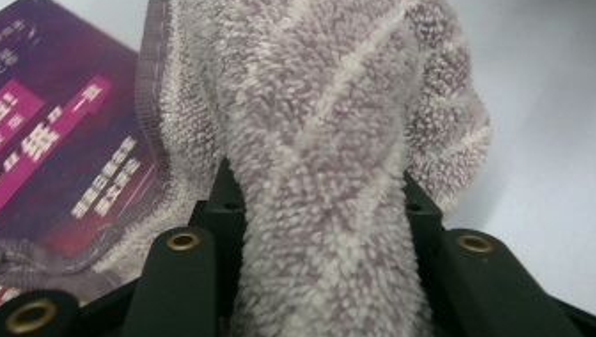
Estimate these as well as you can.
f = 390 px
Q: What's the camera's distance to the point at (573, 204), in centimeters? Tell me briefly.
A: 12.8 centimeters, roughly.
Q: Depth to the cloth @ (327, 125), please. [centimeters] Tell me briefly.
A: About 7.0 centimeters.
Q: What's the distance to the point at (389, 162) from the camera position, in centimeters? Answer in a sentence.
A: It's 7.1 centimeters away.
Q: i need the depth for the point at (0, 188)
[centimeters] Answer in a sentence.
A: The point at (0, 188) sits about 12.3 centimeters away.
Q: Please give distance of the cloth @ (327, 125) from the point at (380, 41). [centimeters] Tell me briefly.
A: About 2.3 centimeters.
Q: Find the depth of the point at (380, 41). [centimeters] Answer in a sentence.
A: The camera is 7.9 centimeters from the point at (380, 41).
